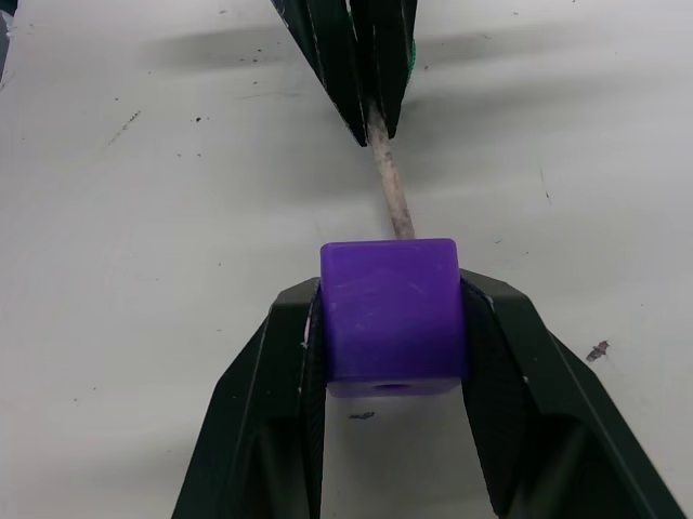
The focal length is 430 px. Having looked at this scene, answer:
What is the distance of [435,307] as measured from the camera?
8.0 centimetres

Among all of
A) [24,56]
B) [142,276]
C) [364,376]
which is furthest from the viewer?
[24,56]

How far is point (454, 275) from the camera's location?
0.272 feet

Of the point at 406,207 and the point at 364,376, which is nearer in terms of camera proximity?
the point at 364,376

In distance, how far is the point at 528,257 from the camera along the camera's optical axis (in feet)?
0.36

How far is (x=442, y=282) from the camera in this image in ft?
0.27

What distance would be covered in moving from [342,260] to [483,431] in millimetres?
41

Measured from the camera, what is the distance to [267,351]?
6.7 centimetres

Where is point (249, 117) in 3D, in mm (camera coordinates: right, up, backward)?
(-31, 44, -133)

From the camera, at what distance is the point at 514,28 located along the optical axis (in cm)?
14.4

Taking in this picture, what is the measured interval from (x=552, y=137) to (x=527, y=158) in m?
0.01

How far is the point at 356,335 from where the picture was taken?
0.260 ft

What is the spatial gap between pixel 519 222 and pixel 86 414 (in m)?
0.12

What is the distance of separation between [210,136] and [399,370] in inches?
3.71

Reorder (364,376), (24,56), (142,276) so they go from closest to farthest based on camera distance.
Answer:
(364,376)
(142,276)
(24,56)

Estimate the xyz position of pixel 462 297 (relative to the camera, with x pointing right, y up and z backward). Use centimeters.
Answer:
(2.3, -0.8, -8.3)

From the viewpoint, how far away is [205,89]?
0.457ft

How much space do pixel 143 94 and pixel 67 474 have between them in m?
0.11

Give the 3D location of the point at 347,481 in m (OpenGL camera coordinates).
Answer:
(0.000, -0.047, -0.088)

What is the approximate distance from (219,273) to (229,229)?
0.01m

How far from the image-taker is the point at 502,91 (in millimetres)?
133

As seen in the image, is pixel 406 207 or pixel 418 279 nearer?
pixel 418 279

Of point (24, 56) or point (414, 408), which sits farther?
point (24, 56)
